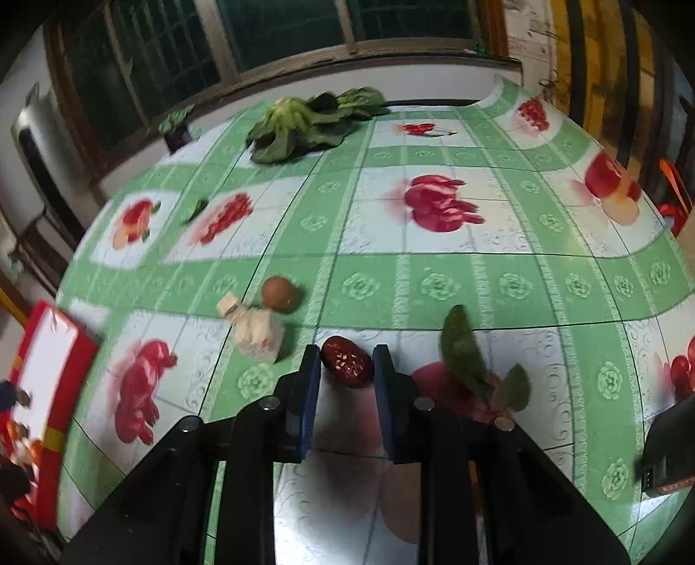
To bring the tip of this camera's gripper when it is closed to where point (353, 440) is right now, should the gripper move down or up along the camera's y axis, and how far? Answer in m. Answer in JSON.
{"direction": "down", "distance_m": 0.032}

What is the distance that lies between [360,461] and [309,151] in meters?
0.35

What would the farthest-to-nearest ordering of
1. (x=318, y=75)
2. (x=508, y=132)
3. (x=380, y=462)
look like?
(x=318, y=75)
(x=508, y=132)
(x=380, y=462)

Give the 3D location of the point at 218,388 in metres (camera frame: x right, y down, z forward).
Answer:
(-0.072, 0.059, 0.134)

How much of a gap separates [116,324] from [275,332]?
8.06 inches

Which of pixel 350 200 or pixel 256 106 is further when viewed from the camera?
pixel 256 106

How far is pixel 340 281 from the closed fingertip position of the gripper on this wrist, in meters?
0.06

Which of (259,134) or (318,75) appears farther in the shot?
(318,75)

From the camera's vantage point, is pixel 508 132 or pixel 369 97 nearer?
pixel 508 132

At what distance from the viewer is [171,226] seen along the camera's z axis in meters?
0.29

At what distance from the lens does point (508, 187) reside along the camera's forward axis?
20.1 cm

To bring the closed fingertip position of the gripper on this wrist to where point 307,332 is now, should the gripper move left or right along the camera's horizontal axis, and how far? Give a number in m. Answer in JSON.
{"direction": "left", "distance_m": 0.022}

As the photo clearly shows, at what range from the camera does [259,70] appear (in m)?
0.93

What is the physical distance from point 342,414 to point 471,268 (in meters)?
0.11

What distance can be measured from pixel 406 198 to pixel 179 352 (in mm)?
211

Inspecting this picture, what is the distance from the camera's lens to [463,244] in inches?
6.53

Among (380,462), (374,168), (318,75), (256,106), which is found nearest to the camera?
(380,462)

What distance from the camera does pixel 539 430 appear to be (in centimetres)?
8.5

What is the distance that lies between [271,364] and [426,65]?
123.4cm

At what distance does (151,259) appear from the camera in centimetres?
24.9

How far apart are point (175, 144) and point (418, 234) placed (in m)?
0.49

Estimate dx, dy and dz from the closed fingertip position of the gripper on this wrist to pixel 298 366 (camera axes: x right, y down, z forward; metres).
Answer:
(-0.026, 0.005, 0.006)

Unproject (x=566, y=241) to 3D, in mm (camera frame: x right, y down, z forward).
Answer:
(166, -33, 147)

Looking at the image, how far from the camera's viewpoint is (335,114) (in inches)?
13.21

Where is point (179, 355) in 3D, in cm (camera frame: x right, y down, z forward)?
(-11.3, 4.7, 15.3)

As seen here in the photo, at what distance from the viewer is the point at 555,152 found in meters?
0.21

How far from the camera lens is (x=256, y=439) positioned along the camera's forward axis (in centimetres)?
6.1
